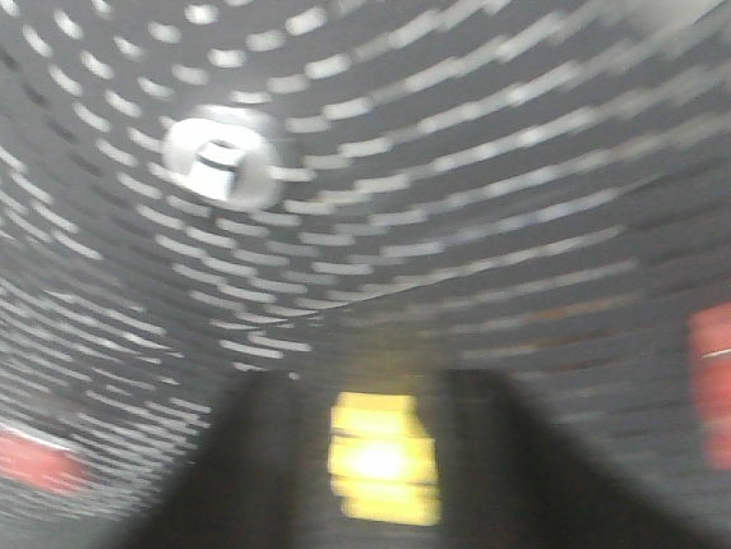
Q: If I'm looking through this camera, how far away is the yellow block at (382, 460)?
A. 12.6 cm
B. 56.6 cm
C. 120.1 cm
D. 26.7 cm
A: D.
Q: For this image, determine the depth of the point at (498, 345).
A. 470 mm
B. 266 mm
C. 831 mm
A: B.
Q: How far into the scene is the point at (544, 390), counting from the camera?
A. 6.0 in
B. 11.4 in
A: B.
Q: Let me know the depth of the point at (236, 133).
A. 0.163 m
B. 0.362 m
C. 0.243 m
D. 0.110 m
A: C.
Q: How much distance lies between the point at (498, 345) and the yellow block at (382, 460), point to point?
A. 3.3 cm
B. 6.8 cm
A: B.
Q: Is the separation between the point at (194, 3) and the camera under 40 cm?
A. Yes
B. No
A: A.
